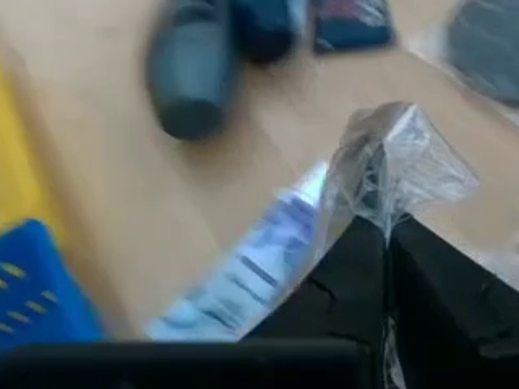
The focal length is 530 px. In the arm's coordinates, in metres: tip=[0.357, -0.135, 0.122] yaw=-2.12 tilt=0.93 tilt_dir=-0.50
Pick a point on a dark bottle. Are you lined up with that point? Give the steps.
Dark bottle: at (190, 62)
Where the gripper would land, going straight down: (375, 352)
Offset right in the image ≈ -0.079 m
Offset up in the image ≈ 0.115 m
Image right, in the arm's axes = (cos(yaw), sin(yaw)) = (cos(-2.12), sin(-2.12)) = (-0.522, -0.853)
Image up, in the arm's axes = (-sin(yaw), cos(yaw)) = (0.853, -0.522)
Move = offset right * image right + offset up * image up = -0.079 * (-0.522, -0.853) + 0.115 * (0.853, -0.522) = (0.139, 0.007) m
New position = tip + move = (0.357, -0.135) + (0.139, 0.007) = (0.496, -0.128) m
Length of the move = sqrt(0.139^2 + 0.007^2) = 0.139 m
Lined up (within 0.02 m)? 0.139 >= 0.02, so no
